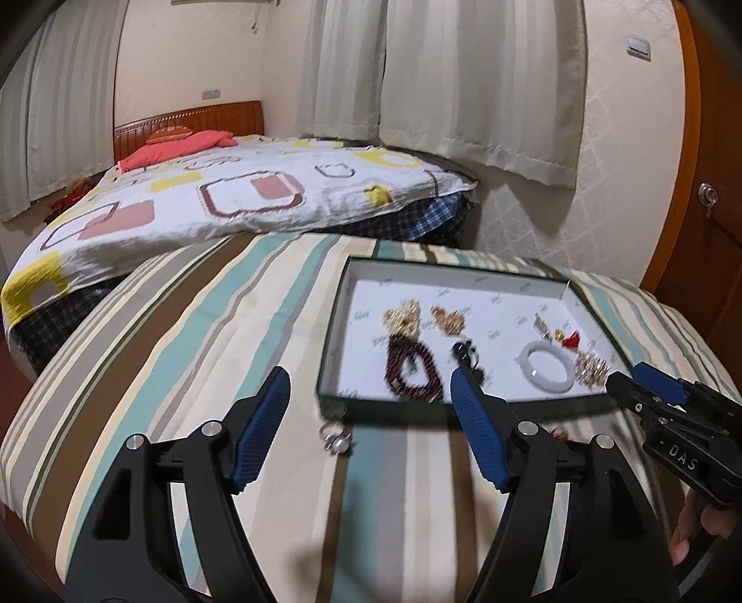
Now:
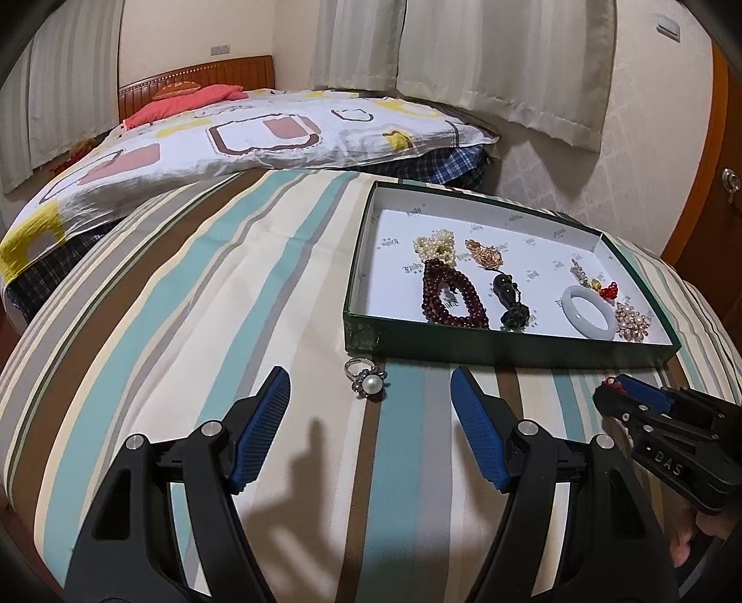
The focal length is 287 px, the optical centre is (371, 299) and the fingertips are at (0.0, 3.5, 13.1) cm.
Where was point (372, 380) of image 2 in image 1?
[341, 441]
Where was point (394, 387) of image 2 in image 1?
[360, 446]
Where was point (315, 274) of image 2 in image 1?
[295, 350]
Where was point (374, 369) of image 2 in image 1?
[343, 432]
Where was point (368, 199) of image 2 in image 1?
[340, 277]
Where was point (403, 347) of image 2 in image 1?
[367, 414]
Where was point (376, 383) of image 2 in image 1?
[344, 444]
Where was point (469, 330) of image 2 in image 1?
[424, 398]
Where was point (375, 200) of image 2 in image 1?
[350, 272]
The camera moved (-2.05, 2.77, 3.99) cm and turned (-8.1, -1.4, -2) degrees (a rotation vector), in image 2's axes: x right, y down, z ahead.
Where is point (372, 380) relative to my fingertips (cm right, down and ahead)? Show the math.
Same point in image 1: (341, 441)
Lens distortion: too large to triangulate
Depth by eye ≈ 14.9 cm
Right of the camera = (x − centre x) × depth ÷ focal length = (372 − 371) × 14.9 ÷ 287 = 0.1 cm
Down from the camera = (y − centre y) × depth ÷ focal length = (380 − 299) × 14.9 ÷ 287 = 4.2 cm
From the fingertips = (right, down, depth) − fingertips = (0.1, 4.2, 14.9) − (0.0, 3.5, 13.1) = (0.1, 0.7, 1.8) cm
If I closed now, would that point be between the fingertips? no
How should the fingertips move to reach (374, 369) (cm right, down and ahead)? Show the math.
Same point in image 1: (343, 432)
Lens distortion: too large to triangulate
Depth by eye ≈ 15.1 cm
Right of the camera = (x − centre x) × depth ÷ focal length = (374 − 371) × 15.1 ÷ 287 = 0.2 cm
Down from the camera = (y − centre y) × depth ÷ focal length = (369 − 299) × 15.1 ÷ 287 = 3.7 cm
From the fingertips = (right, down, depth) − fingertips = (0.2, 3.7, 15.1) − (0.0, 3.5, 13.1) = (0.2, 0.2, 2.0) cm
If I closed now, would that point be between the fingertips? no
